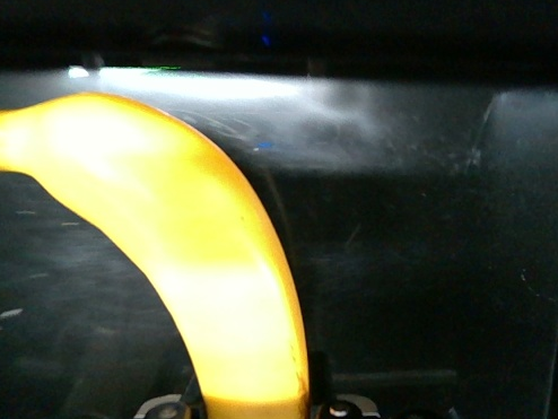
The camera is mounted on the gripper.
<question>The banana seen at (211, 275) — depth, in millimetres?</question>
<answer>106 mm</answer>
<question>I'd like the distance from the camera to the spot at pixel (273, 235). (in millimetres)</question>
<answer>119 mm</answer>
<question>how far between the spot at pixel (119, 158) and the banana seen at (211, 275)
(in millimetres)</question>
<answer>34 mm</answer>
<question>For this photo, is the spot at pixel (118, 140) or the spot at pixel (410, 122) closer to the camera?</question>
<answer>the spot at pixel (118, 140)</answer>
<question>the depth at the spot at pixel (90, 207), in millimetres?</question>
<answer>106 mm</answer>
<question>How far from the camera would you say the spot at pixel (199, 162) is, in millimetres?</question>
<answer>104 mm</answer>
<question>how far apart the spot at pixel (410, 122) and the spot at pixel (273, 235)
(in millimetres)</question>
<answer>87 mm</answer>
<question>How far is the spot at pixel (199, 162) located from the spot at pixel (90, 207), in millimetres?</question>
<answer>28 mm</answer>
